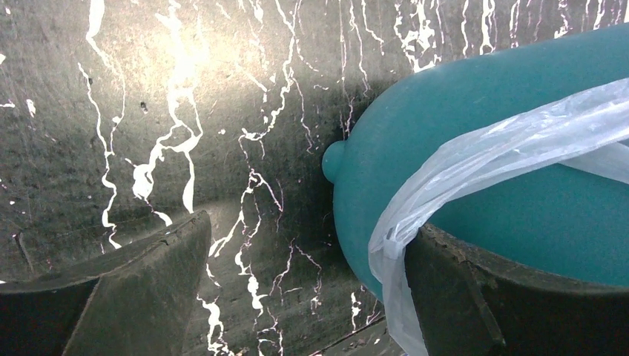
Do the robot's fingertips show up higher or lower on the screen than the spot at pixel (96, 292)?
higher
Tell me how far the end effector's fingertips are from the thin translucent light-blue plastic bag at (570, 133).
105 millimeters
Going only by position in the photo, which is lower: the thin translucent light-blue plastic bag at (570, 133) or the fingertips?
the fingertips
